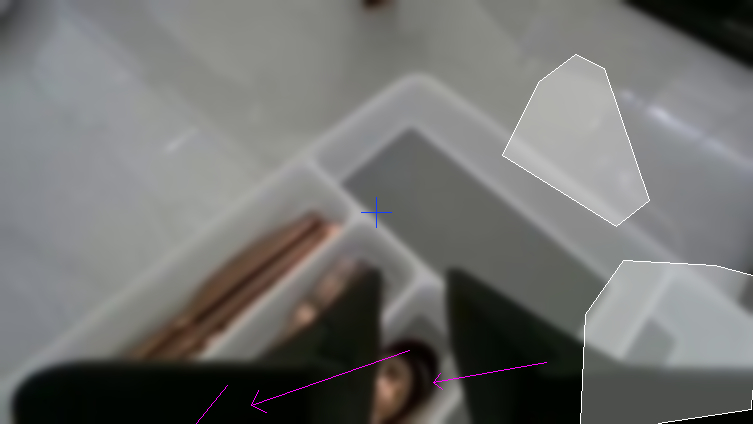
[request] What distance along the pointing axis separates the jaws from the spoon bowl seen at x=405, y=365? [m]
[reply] approximately 0.087 m
